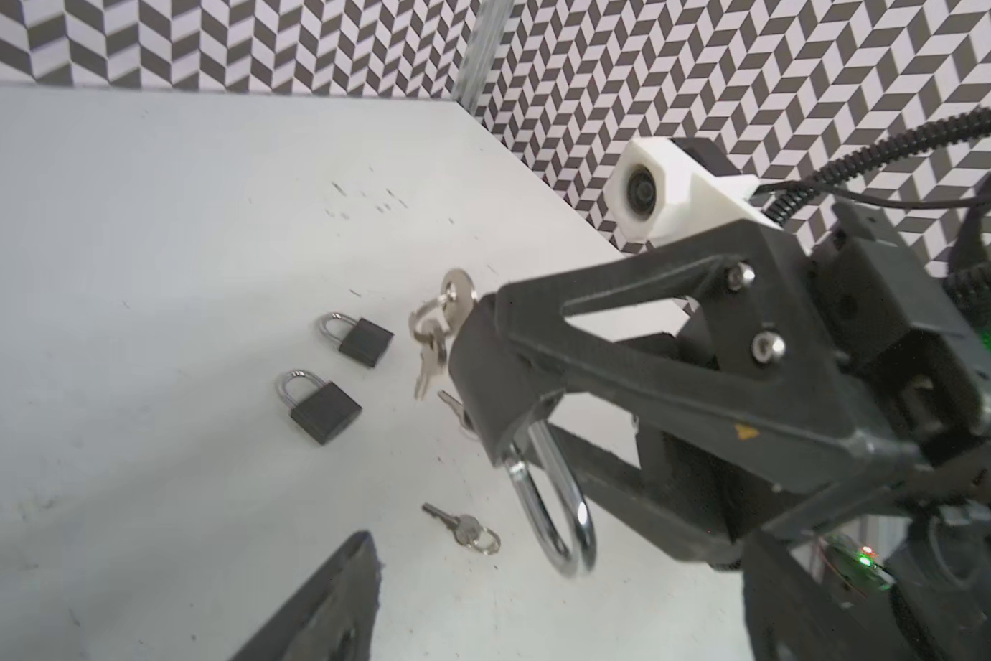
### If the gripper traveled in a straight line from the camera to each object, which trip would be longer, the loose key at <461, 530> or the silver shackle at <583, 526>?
The loose key.

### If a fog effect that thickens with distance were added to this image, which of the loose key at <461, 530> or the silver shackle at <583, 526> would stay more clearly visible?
The silver shackle.

